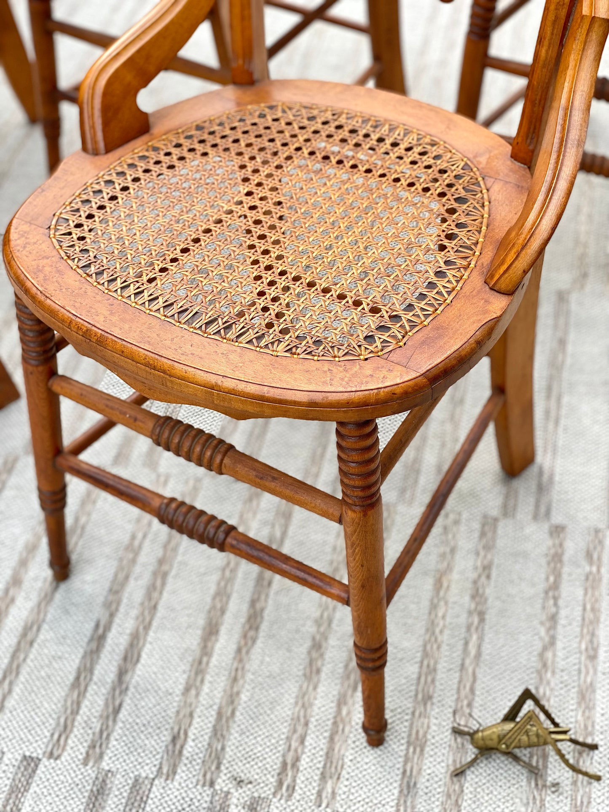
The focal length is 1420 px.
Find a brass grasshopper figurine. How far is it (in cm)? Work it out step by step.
Location: (522, 736)
Edge pixels: (454, 732), (597, 745)
Size in pixels = √((597 - 454)² + (745 - 732)²) = 144 px
Actual size ≈ 14.5 cm
Depth = focal length × actual size / size in pixels = 1420 × 14.5 / 144 = 143.0 cm
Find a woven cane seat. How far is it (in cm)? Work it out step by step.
Location: (277, 252)
Edge pixels: (9, 268), (504, 231)
Size in pixels = √((504 - 9)² + (268 - 231)²) = 496 px
Actual size ≈ 46.2 cm
Depth = focal length × actual size / size in pixels = 1420 × 46.2 / 496 = 132.3 cm
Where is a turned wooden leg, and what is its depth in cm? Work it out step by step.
Location: (365, 564)
Edge pixels: (355, 424), (375, 746)
Size in pixels = √((375 - 355)² + (746 - 424)²) = 323 px
Actual size ≈ 29.5 cm
Depth = focal length × actual size / size in pixels = 1420 × 29.5 / 323 = 129.7 cm
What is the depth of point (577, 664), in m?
1.55
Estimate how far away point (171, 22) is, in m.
1.44
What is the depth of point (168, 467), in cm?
177.5
